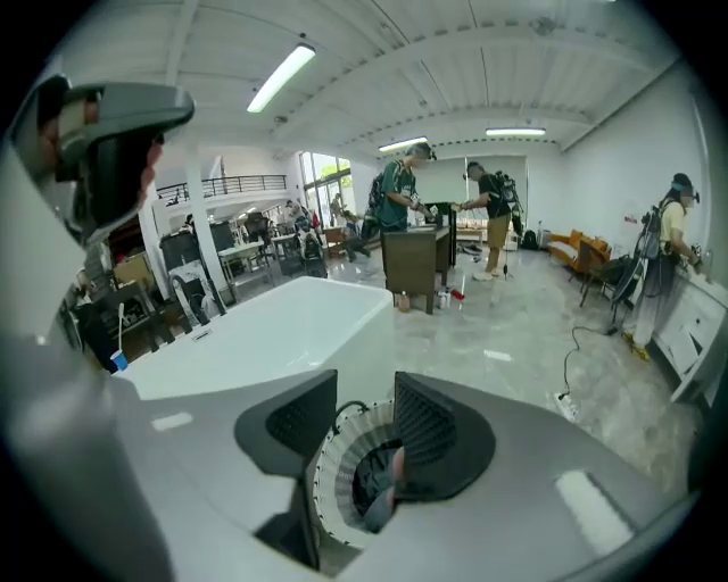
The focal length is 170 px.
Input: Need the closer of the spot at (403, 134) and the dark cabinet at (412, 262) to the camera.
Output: the dark cabinet at (412, 262)
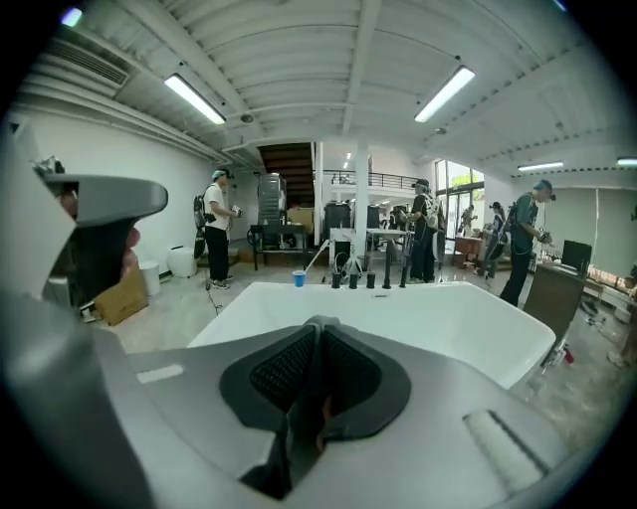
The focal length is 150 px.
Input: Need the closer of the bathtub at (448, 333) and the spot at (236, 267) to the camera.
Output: the bathtub at (448, 333)
